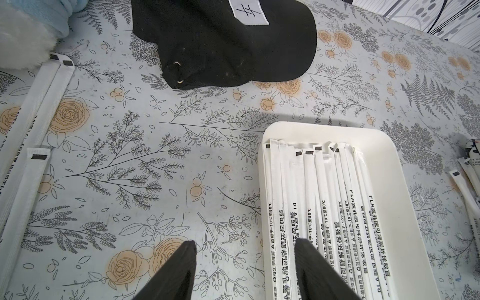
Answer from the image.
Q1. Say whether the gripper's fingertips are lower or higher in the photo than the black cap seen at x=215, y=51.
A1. Lower.

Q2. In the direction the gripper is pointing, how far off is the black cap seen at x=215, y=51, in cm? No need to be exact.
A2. 17 centimetres.

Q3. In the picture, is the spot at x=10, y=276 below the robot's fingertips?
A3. Yes.

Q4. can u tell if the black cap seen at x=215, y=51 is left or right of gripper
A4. Left.

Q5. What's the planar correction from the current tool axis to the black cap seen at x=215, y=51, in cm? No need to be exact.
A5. Left: 3 centimetres; up: 10 centimetres.

